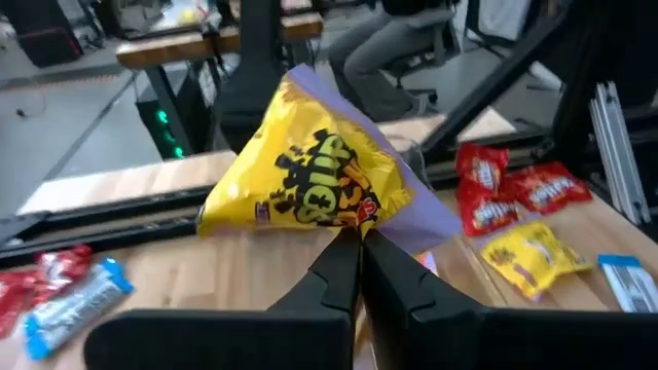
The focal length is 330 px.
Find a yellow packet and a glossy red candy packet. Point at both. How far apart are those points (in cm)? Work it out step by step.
Yellow packet: pixel (526, 253), depth ~ 31.5 cm
Glossy red candy packet: pixel (487, 210), depth ~ 35.4 cm
Difference in the image plane ~ 4.3 cm
Depth difference = 35.4 - 31.5 = 3.9 cm
Straight-line distance = sqrt(difference in the image plane**2 + depth difference**2) = sqrt(4.3**2 + 3.9**2) = 5.8 cm
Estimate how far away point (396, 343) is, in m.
0.068
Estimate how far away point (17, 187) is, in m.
2.256
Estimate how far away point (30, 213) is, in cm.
45.0
